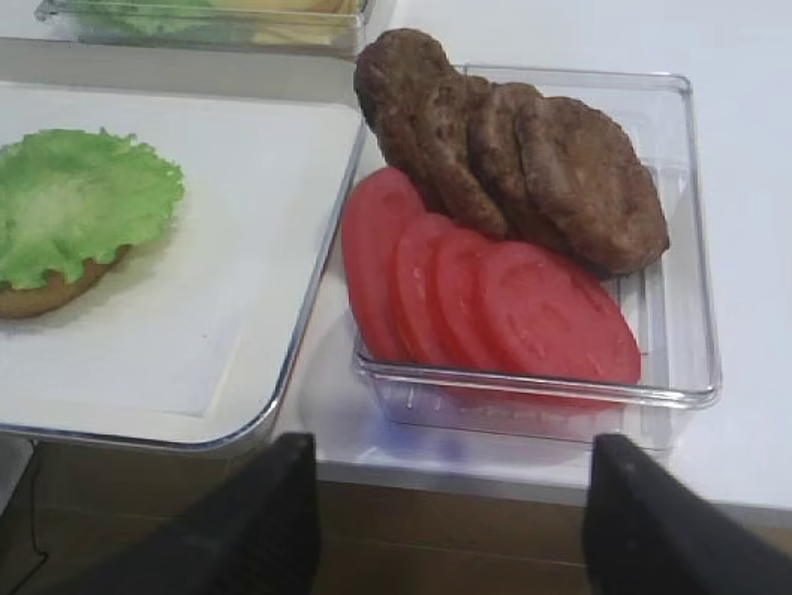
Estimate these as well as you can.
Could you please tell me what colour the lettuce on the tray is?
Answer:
The lettuce is light green.
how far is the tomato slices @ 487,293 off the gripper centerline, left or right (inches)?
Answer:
right: 0.6
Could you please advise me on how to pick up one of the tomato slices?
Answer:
Please grip it gently by its edges, as it is soft and could tear or slip.
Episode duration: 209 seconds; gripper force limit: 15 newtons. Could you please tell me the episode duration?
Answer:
The episode duration is 209 seconds.
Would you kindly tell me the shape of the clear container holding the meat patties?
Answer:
An open rectangular box
